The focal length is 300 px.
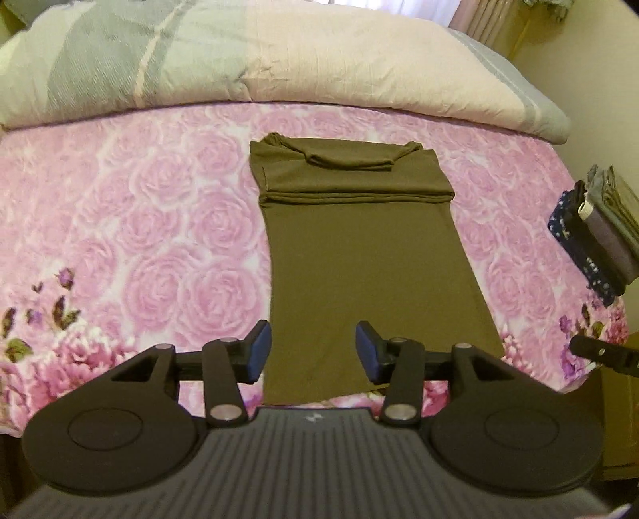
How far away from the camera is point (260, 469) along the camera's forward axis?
0.148ft

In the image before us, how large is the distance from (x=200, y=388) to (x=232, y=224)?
0.257 m

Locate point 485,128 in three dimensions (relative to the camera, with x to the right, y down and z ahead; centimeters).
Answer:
(52.8, -39.6, 74.6)

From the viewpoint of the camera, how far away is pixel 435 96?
0.653 meters

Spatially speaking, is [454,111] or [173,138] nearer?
[173,138]

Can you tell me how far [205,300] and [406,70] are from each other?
0.724 metres

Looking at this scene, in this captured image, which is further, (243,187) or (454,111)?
(454,111)

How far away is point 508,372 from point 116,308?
46.3cm

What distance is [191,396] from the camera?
340 millimetres

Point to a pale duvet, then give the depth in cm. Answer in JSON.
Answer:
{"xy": [319, 60], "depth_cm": 60.1}

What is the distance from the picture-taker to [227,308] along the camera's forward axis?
40.6 cm

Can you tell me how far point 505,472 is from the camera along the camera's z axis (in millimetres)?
37

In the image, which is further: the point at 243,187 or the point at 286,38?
the point at 286,38

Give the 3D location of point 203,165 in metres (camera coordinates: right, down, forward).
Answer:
(-0.204, -0.175, 0.521)

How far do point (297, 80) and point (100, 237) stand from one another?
52.0cm

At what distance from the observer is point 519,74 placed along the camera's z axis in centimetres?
84.3

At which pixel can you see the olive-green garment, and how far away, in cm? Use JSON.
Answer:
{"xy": [359, 255], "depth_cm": 47.5}

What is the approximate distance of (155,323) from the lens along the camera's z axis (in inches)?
14.84

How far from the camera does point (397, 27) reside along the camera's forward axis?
0.804 m
